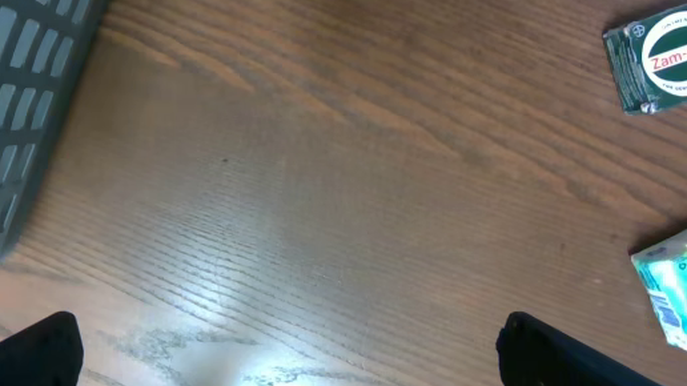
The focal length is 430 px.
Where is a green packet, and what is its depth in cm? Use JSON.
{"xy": [657, 47], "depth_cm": 28.5}
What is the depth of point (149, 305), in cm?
33.8
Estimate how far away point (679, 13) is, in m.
0.284
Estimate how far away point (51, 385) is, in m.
0.085
